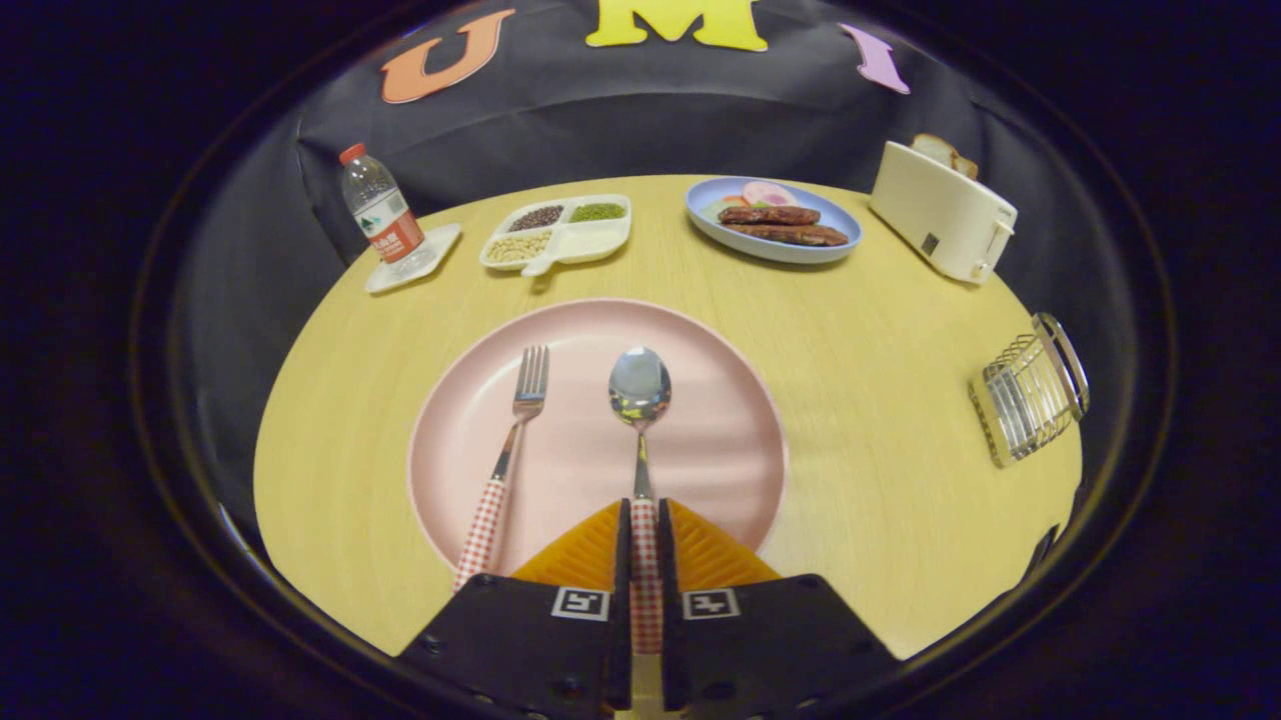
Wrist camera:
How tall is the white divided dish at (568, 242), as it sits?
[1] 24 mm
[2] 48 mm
1
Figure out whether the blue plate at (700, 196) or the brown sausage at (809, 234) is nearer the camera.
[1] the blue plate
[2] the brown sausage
2
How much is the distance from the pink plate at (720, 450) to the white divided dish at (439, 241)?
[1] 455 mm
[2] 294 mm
1
